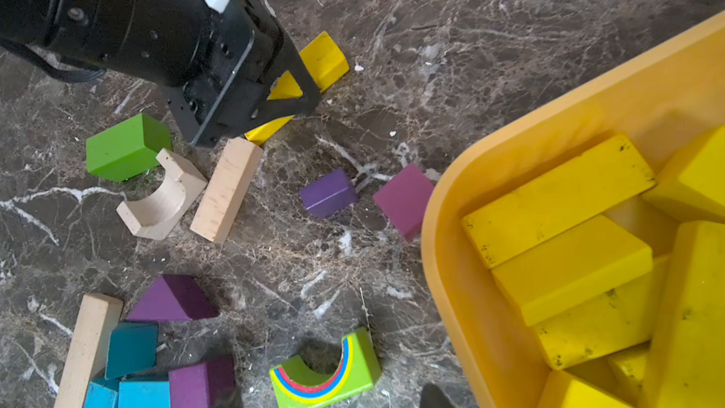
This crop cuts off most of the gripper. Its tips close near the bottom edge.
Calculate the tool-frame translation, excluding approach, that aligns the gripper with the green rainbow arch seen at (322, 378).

It's 0.6 cm left and 8.3 cm down.

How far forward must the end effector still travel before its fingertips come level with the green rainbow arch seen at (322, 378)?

Around 7.5 cm forward.

